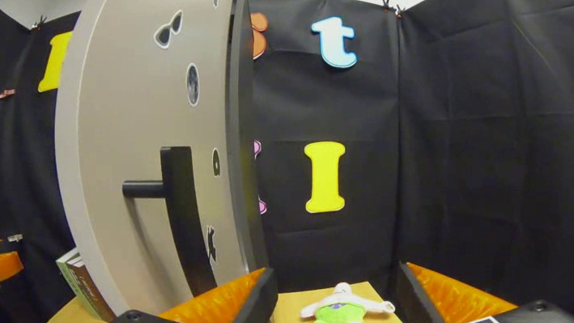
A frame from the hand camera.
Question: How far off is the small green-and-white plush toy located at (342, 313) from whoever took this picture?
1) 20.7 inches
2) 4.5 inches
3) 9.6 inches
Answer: 1

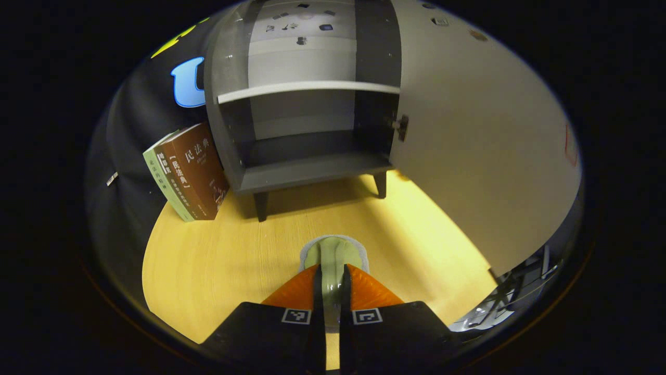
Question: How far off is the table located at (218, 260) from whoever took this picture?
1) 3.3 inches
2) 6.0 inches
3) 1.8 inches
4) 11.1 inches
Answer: 4

